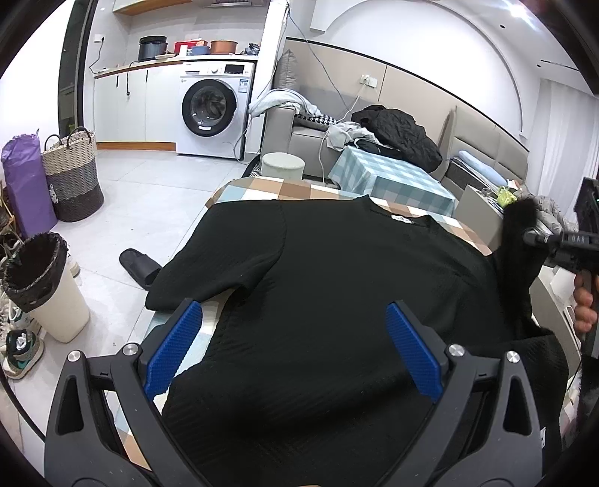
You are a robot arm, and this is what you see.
Say how far the surface at 140,147 is from the surface at 294,80. Measure in centimetres. Format: JSON
=> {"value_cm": 188}
What depth does the camera see the surface at 294,80 at (centimetres)? Format: JSON
=> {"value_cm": 187}
Please give distance of the surface at 141,131 from the surface at 387,96. Measure in centimetres. Format: JSON
=> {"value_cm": 301}
I need the actual distance from the surface at 377,128 to the surface at 307,307, not the on-screen one. Measure in centimetres. Format: JSON
=> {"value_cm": 193}
Tell me how far into the scene the surface at 140,147 sits, measured from the camera. Measure in centimetres. Format: JSON
=> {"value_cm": 214}
